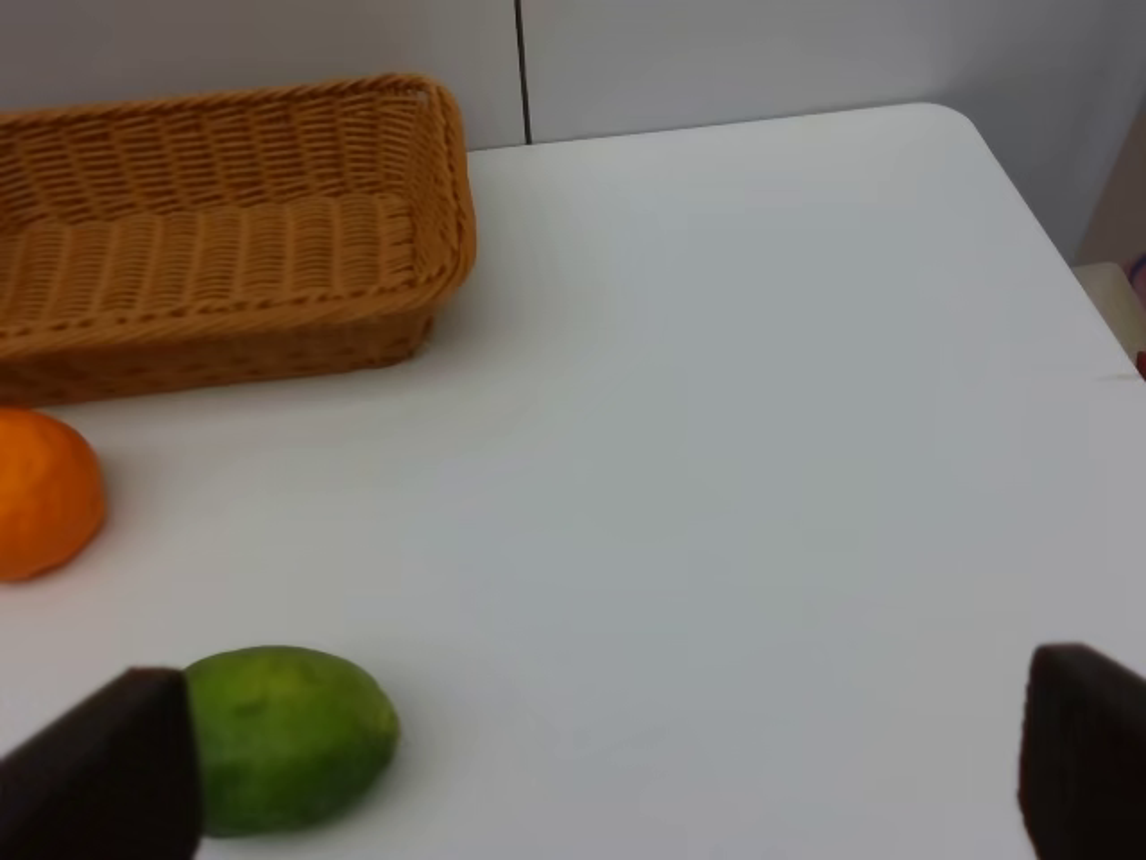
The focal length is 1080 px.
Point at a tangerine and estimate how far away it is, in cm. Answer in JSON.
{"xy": [38, 495], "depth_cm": 43.9}
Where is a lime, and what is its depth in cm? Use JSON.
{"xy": [294, 735], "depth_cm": 34.7}
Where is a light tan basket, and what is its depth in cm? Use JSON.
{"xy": [217, 233], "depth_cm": 60.2}
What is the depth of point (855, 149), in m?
0.629
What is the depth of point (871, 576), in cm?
43.5
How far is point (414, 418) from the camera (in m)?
0.506
